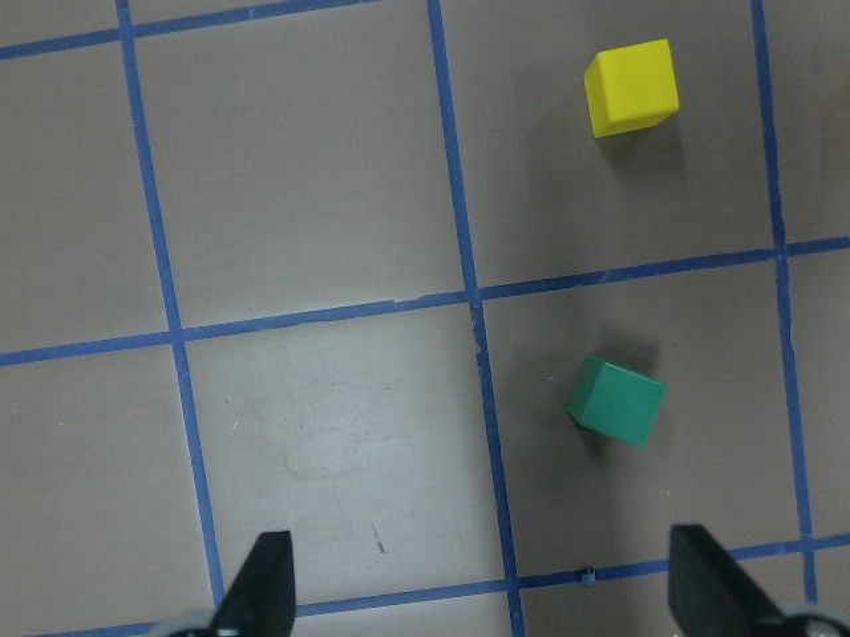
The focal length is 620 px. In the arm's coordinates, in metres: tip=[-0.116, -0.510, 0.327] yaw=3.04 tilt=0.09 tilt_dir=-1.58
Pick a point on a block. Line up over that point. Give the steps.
Block: pixel (630, 80)
Where the gripper would land: (451, 383)
Gap right in the image ≈ 0.126 m
Gap up in the image ≈ 0.216 m
Image right, in the arm's axes = (cos(yaw), sin(yaw)) = (cos(3.04), sin(3.04)) = (-0.995, 0.101)
Image up, in the arm's axes = (-sin(yaw), cos(yaw)) = (-0.101, -0.995)
Move = gap right × image right + gap up × image up = 0.126 × (-0.995, 0.101) + 0.216 × (-0.101, -0.995) = (-0.147, -0.202) m
Goal = tip + move = (-0.116, -0.510) + (-0.147, -0.202) = (-0.263, -0.712) m
Distance to move = √((-0.147)² + (-0.202)²) = 0.250 m
Lined up before the move (within 0.02 m)? 0.250 ≥ 0.02, so no
